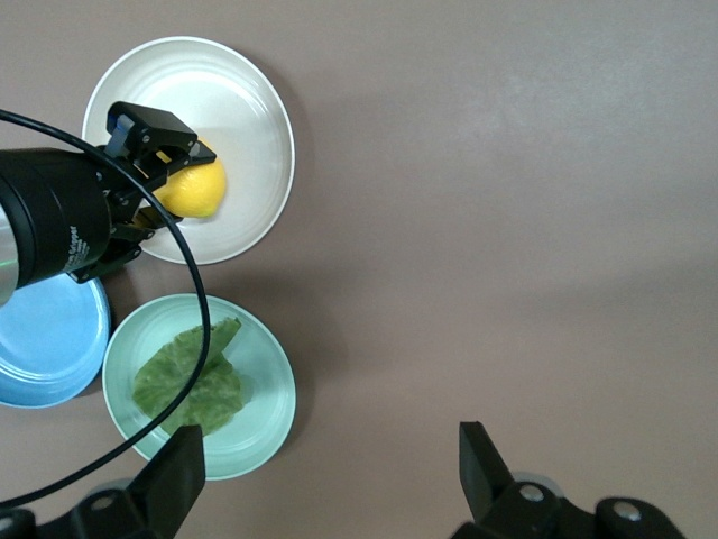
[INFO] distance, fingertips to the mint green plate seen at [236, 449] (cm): 33.7
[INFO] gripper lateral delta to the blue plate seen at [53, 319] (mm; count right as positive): -306
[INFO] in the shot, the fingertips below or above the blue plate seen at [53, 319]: below
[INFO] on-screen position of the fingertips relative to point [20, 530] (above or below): above
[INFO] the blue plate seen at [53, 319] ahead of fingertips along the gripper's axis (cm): 28.4
